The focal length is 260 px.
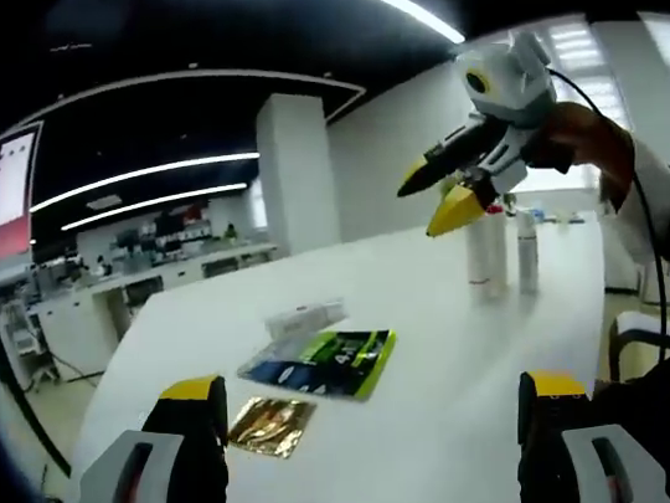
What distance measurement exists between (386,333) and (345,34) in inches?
111.69

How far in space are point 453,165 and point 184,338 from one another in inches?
18.36

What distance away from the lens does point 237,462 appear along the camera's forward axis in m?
0.130

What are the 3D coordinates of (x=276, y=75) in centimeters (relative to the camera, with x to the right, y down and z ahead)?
(-70.2, -190.0, 234.4)

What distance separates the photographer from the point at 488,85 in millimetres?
153

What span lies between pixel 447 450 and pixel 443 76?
10.494 ft

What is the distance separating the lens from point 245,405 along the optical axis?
19.8cm

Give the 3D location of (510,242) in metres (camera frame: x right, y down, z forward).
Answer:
(0.533, -0.030, 0.674)

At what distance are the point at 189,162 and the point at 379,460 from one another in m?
5.075

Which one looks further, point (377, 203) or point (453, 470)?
point (377, 203)

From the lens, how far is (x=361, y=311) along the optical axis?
0.391 m

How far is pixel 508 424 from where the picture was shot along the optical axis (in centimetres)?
11.6

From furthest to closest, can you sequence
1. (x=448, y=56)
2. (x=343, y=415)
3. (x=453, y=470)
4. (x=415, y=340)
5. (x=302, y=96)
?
(x=302, y=96)
(x=448, y=56)
(x=415, y=340)
(x=343, y=415)
(x=453, y=470)

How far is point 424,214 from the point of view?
2925mm

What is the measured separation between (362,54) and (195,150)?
318.7 cm

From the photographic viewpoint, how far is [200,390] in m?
0.083

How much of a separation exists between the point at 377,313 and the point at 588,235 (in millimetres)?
773

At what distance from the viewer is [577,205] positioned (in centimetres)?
151.9

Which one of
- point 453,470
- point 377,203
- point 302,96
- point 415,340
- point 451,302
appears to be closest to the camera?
point 453,470

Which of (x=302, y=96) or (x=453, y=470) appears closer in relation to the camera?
(x=453, y=470)

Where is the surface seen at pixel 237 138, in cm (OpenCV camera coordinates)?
(-170.5, -190.5, 398.1)

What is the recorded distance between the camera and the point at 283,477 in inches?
4.62

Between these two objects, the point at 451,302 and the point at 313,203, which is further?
the point at 313,203
